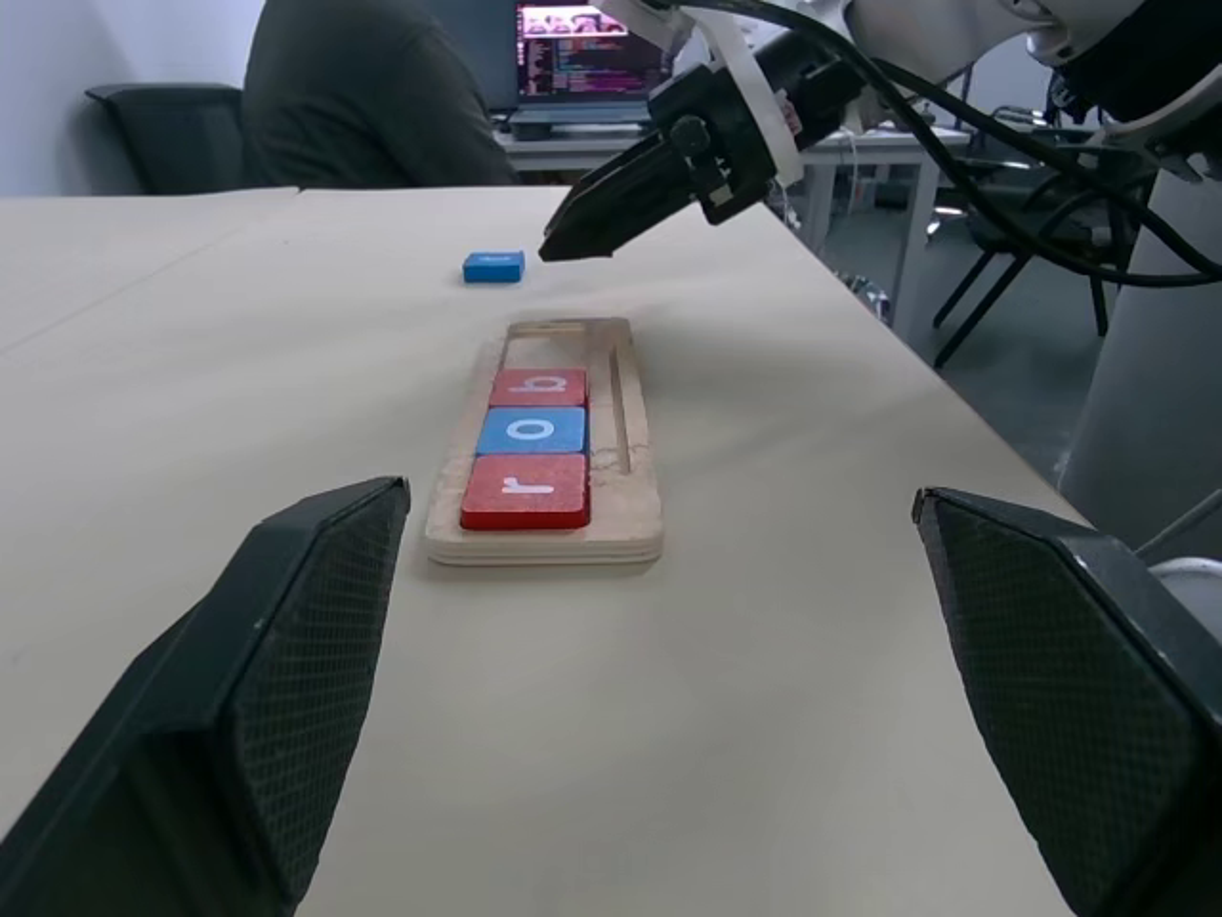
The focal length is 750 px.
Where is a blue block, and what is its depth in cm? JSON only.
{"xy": [516, 430], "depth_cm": 22.8}
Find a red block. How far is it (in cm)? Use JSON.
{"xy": [516, 491], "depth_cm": 19.7}
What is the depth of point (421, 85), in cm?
84.8
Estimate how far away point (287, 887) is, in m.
0.07
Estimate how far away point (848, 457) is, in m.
0.24
